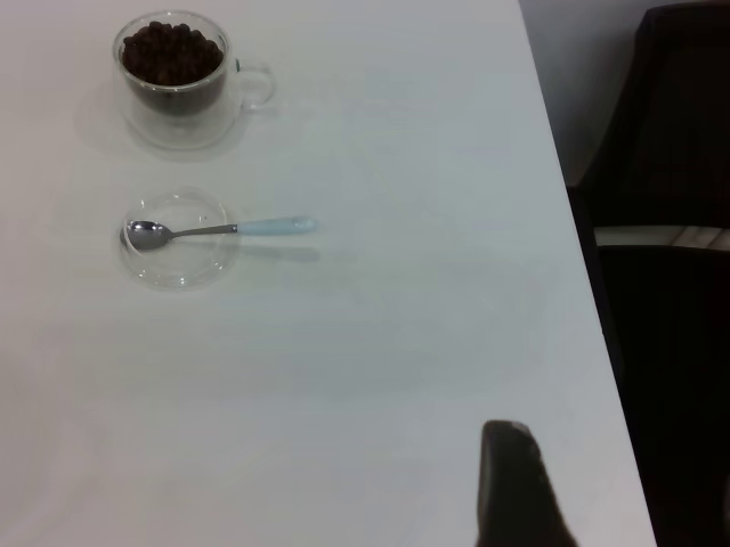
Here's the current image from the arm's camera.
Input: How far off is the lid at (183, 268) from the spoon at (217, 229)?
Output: 0.043 m
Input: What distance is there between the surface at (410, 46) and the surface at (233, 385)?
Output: 0.380 m
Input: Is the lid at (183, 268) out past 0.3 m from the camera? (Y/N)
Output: Y
